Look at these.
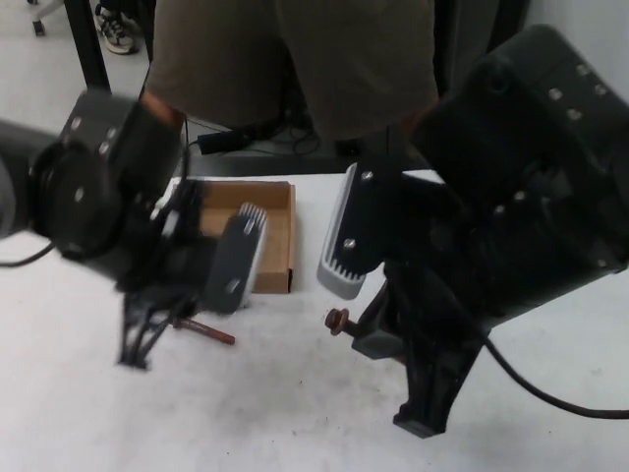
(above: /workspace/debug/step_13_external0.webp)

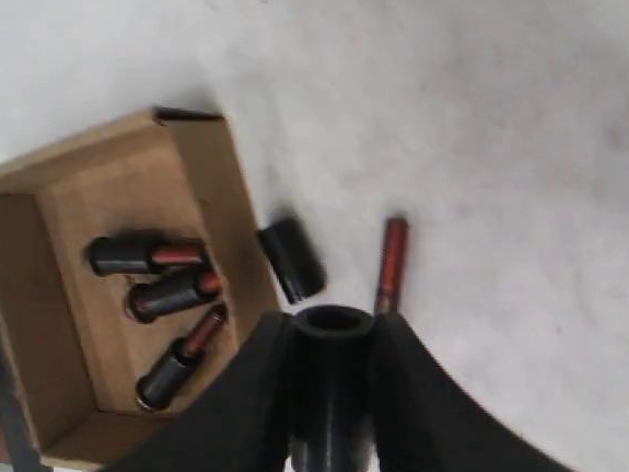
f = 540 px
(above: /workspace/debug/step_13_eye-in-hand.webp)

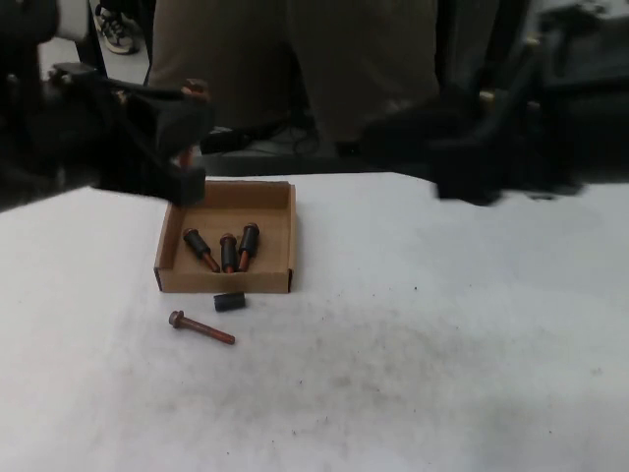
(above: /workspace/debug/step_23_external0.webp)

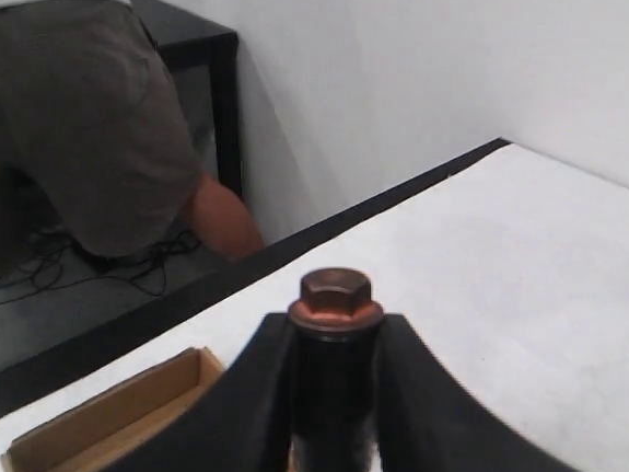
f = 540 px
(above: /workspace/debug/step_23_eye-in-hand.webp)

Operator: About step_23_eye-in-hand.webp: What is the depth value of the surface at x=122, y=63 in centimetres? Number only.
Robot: 75.5
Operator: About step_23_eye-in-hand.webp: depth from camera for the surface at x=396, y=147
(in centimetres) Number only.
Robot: 105.3
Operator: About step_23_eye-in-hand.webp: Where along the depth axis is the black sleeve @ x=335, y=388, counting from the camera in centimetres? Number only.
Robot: 11.0
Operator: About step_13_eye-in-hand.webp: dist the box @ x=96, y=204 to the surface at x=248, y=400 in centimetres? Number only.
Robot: 23.9
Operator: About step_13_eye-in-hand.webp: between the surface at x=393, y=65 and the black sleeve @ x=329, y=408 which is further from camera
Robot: surface at x=393, y=65
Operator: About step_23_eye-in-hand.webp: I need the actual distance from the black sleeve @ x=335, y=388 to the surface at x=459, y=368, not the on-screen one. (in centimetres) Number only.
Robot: 39.9
